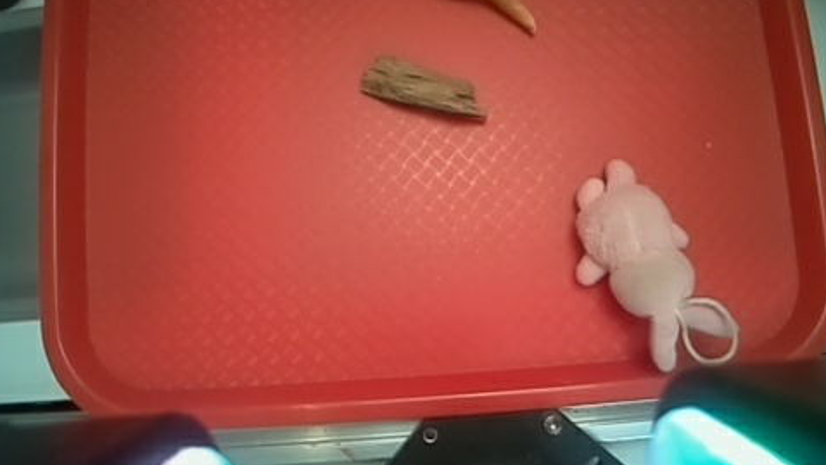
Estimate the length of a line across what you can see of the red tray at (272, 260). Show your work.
Real size ≈ 43.3 cm
Edge pixels: (42, 160), (821, 103)
Size in the image = √((821 − 42)² + (160 − 103)²) = 781 px
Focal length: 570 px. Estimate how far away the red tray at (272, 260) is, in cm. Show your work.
Depth = focal length × real size ÷ size in the image = 570 × 43.3 ÷ 781 = 31.6 cm
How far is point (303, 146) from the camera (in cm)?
31.8
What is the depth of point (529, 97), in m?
0.322
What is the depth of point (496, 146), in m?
0.319
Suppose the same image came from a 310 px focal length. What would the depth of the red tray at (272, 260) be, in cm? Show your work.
Depth = focal length × real size ÷ size in the image = 310 × 43.3 ÷ 781 = 17.2 cm
